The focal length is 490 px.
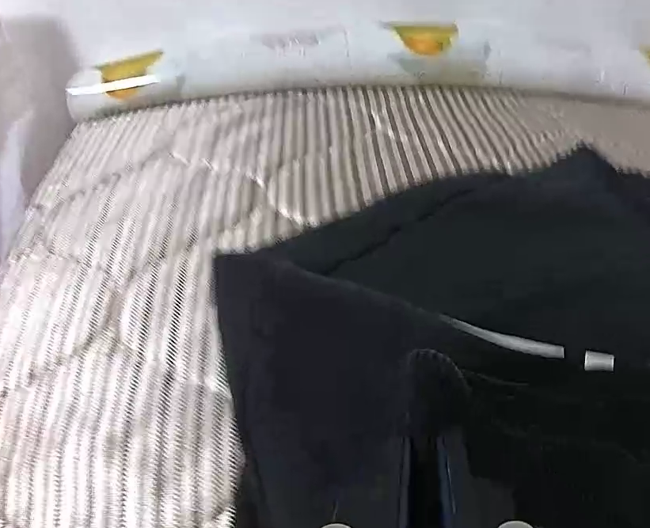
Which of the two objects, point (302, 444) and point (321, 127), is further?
point (321, 127)

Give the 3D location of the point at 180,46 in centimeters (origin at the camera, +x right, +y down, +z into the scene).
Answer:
(-12.7, -18.2, 36.8)

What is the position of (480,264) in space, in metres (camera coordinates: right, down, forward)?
(0.066, 0.000, 0.202)

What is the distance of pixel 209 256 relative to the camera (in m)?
0.25

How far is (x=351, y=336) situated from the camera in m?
0.16

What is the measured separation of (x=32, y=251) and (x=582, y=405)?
1.003ft

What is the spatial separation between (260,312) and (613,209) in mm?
190

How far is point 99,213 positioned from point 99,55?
0.20 metres

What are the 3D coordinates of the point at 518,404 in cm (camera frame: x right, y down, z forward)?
(6.5, 4.7, 15.1)

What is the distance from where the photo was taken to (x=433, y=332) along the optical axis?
0.17 metres

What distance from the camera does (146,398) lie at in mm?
191

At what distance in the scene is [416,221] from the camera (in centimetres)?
22.0

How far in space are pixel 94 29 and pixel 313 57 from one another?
0.690ft

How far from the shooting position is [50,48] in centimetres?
36.7

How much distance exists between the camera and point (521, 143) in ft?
1.02

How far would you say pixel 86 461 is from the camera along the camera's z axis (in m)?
0.17

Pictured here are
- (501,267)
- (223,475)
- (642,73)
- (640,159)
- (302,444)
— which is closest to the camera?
(302,444)

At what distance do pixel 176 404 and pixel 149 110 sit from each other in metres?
0.27

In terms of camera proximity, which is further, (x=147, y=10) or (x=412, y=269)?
(x=147, y=10)

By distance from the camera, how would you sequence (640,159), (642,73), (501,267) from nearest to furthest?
(501,267) → (640,159) → (642,73)

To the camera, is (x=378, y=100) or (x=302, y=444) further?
(x=378, y=100)

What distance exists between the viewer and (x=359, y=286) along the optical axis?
0.576ft

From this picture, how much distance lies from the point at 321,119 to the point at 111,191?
0.502ft
